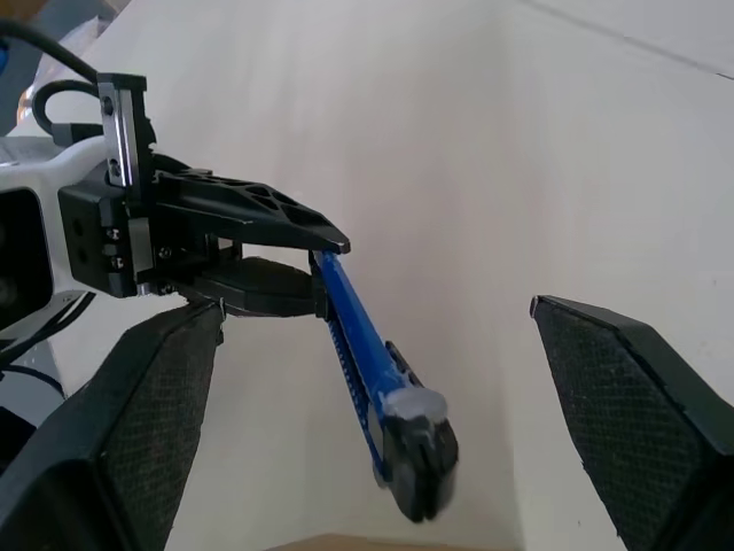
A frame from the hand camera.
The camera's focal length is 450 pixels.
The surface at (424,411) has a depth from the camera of 9 centimeters.
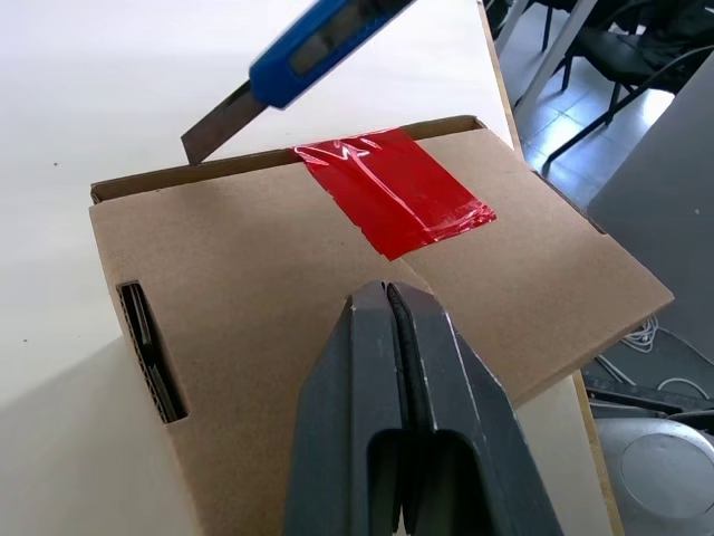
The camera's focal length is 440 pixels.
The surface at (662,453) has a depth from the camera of 32 centimeters.
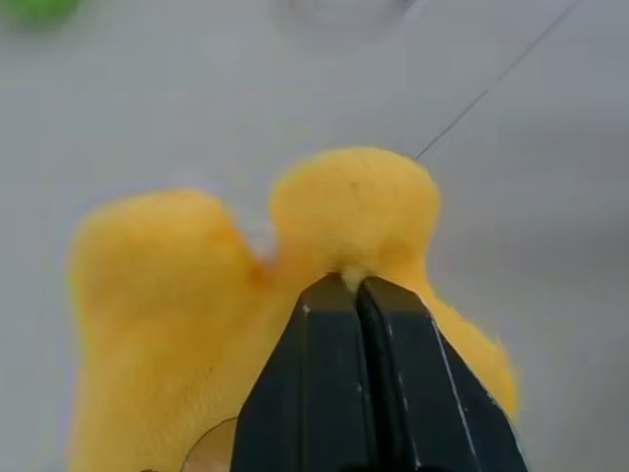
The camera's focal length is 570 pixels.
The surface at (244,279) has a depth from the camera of 11 centimeters.
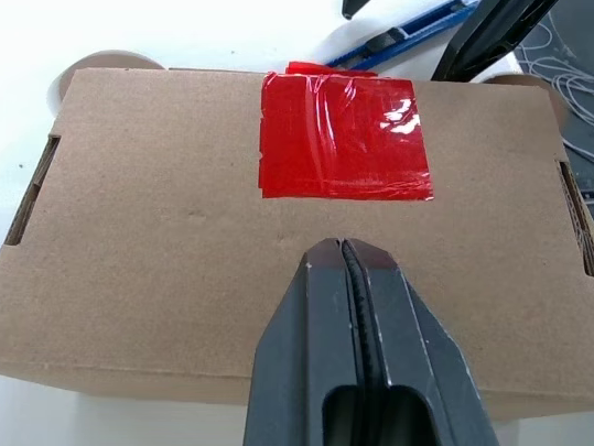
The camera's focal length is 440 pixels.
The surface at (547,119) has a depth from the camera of 13 centimeters.
